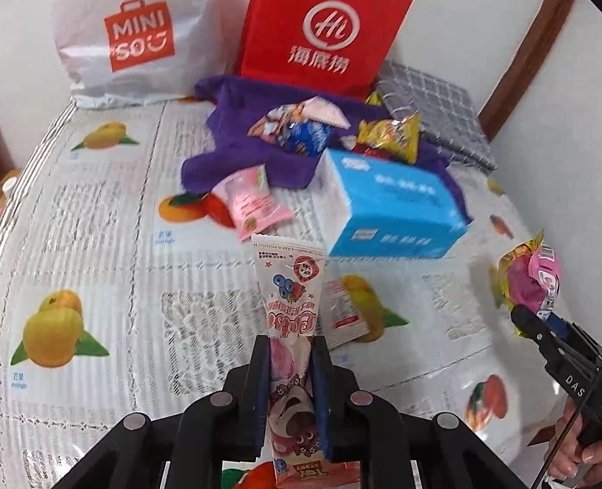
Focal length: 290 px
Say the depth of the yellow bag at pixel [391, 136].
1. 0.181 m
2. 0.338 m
2

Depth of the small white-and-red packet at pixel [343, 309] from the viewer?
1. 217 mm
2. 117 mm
1

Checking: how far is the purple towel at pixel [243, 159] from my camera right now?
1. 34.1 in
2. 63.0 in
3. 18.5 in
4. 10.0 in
4

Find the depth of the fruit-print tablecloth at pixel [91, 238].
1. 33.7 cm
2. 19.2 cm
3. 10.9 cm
2

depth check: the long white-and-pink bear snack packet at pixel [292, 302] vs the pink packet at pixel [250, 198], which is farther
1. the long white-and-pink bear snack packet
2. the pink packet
2

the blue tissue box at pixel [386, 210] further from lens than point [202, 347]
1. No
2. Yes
2

